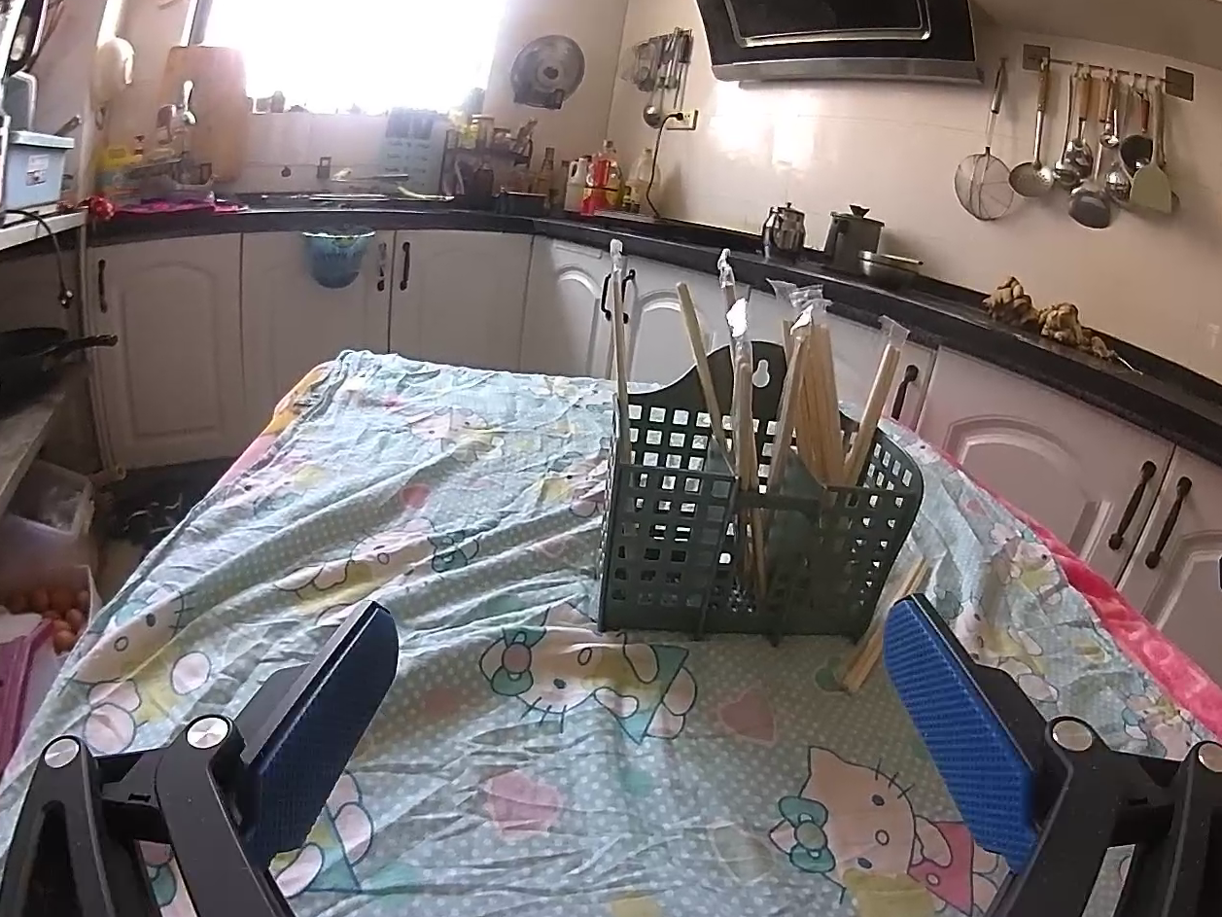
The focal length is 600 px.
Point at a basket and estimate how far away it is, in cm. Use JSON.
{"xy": [668, 563], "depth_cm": 32.1}
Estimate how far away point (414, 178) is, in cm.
182.4
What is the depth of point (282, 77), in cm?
144.2
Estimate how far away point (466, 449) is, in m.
0.519
